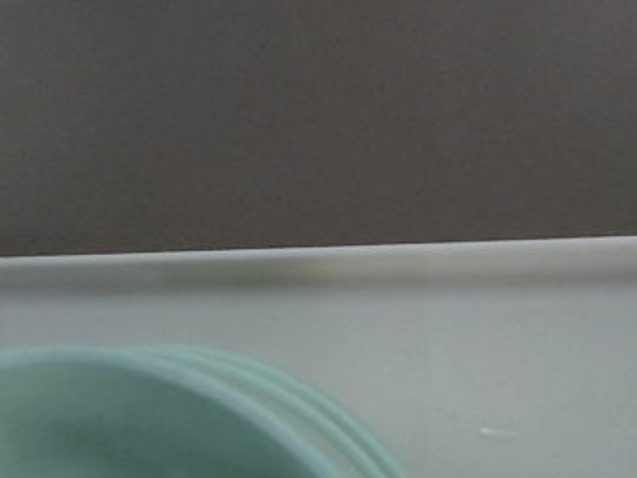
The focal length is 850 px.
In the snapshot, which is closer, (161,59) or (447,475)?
(447,475)

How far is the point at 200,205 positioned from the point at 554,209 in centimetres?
10.0

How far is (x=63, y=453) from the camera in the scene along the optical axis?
20.7cm

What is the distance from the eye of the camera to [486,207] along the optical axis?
8.74 inches

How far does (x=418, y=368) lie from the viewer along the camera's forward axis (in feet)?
0.727

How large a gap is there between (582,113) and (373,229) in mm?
63

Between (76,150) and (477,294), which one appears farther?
(76,150)

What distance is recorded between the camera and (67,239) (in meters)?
0.261

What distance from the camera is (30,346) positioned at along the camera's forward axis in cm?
25.8

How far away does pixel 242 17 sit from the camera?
250mm

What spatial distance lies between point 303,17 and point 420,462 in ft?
0.415

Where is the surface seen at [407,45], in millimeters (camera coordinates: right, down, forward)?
(24, -53, 233)

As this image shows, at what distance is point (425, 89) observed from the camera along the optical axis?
23.1 cm

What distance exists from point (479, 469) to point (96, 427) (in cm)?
9.4

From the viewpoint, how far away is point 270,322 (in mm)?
236

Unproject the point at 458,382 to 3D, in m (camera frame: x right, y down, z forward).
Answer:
(0.036, 0.037, 0.218)

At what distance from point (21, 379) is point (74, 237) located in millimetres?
69

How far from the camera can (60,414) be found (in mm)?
204

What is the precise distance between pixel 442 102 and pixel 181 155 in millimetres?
77

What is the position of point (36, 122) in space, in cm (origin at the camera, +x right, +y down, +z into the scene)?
(-8.4, -3.5, 26.8)
